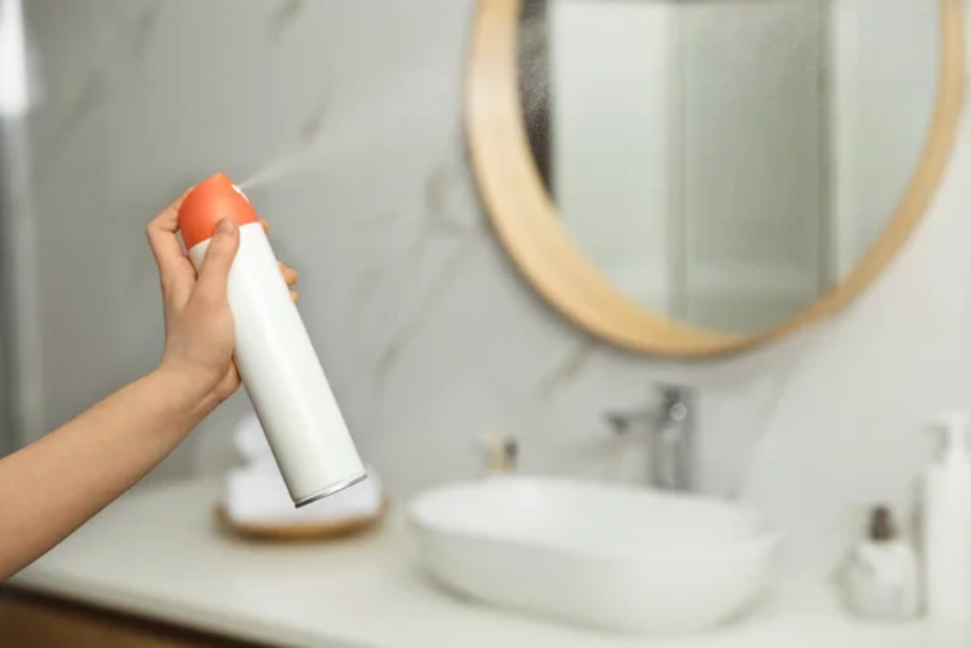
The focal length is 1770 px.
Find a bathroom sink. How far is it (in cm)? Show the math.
Position in the image: (596, 551)
Opposite edges: (411, 528), (767, 571)
Apparent size = √((767 - 411)² + (571 - 528)²) = 359 px
Actual size ≈ 38.0 cm
Depth = focal length · actual size / apparent size = 1770 · 38.0 / 359 = 187.4 cm
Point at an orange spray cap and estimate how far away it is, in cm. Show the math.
Position in the image: (212, 209)
Opposite edges: (178, 227), (241, 193)
Apparent size = √((241 - 178)² + (227 - 193)²) = 72 px
Actual size ≈ 5.9 cm
Depth = focal length · actual size / apparent size = 1770 · 5.9 / 72 = 145.0 cm
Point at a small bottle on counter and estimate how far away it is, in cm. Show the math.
Position in the image: (882, 572)
Opposite edges: (879, 507), (882, 619)
Apparent size = √((882 - 879)² + (619 - 507)²) = 112 px
Actual size ≈ 11.8 cm
Depth = focal length · actual size / apparent size = 1770 · 11.8 / 112 = 186.5 cm
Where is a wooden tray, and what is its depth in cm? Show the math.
Position in the image: (301, 528)
Opposite edges: (219, 525), (384, 515)
Apparent size = √((384 - 219)² + (525 - 515)²) = 165 px
Actual size ≈ 20.6 cm
Depth = focal length · actual size / apparent size = 1770 · 20.6 / 165 = 221.0 cm
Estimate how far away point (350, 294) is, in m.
2.435
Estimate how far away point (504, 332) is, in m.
2.309
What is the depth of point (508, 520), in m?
2.106
